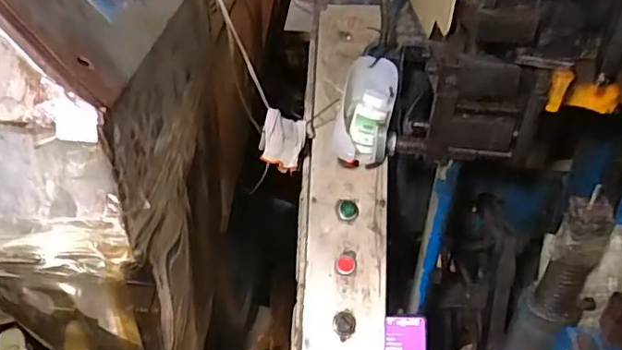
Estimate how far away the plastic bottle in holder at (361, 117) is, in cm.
89.0
